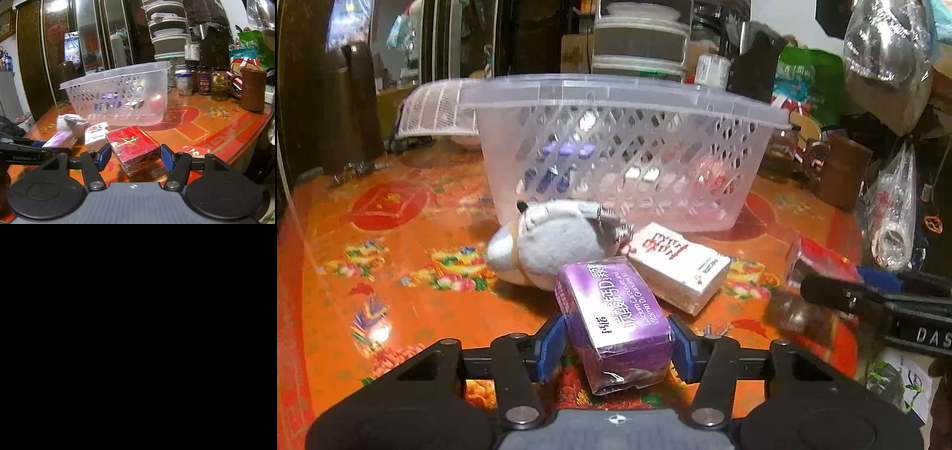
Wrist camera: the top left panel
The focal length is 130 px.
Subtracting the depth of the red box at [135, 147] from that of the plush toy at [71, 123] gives 0.109 meters.
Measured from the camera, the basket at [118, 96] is 0.264 meters away.
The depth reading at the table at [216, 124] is 0.240 meters.
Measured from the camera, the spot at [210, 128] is 0.232 meters away.
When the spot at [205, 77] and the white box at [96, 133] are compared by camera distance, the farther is the spot at [205, 77].
